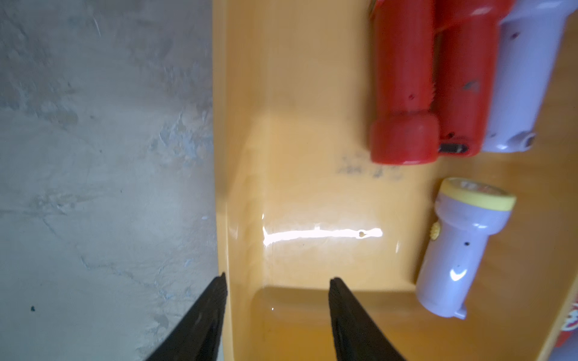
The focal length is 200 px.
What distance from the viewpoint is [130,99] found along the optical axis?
175mm

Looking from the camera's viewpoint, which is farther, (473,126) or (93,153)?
(93,153)

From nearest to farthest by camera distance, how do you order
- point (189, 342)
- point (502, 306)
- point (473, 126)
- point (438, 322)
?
point (189, 342) < point (473, 126) < point (502, 306) < point (438, 322)

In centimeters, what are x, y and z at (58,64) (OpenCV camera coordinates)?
(-18.5, -8.7, 16.8)

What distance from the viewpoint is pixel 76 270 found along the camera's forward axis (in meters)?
0.212

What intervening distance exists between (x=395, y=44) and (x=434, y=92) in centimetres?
4.9

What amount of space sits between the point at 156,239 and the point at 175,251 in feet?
0.070

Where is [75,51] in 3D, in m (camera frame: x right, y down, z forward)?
(-0.169, -0.096, 0.166)

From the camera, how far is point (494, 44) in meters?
0.133

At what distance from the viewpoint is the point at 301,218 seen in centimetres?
19.6

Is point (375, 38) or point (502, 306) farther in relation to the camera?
point (502, 306)

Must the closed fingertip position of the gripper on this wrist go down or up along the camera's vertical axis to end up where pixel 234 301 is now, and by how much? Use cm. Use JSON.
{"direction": "down", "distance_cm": 3.2}

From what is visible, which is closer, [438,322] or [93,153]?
[93,153]

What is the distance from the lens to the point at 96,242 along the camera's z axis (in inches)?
8.06

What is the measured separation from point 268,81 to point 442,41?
131mm

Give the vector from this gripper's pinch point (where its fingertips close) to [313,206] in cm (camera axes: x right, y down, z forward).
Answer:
(3.1, -2.3, 9.8)

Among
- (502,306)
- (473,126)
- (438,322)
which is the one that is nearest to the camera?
(473,126)

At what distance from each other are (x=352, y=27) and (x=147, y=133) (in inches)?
7.58

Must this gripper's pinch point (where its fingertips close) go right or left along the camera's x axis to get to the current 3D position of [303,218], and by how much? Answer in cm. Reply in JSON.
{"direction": "right", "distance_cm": 2.2}

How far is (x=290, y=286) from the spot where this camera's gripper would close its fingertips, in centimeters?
13.3

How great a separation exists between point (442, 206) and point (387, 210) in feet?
0.145

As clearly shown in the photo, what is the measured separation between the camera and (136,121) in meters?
0.179

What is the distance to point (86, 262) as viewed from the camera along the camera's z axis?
21.0 cm

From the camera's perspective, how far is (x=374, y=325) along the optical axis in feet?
0.216

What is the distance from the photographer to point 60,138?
0.182 metres

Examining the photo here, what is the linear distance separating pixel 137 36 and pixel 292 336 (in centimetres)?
29.1

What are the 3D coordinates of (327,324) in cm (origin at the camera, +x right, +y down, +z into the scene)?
(5.0, 14.8, 21.5)
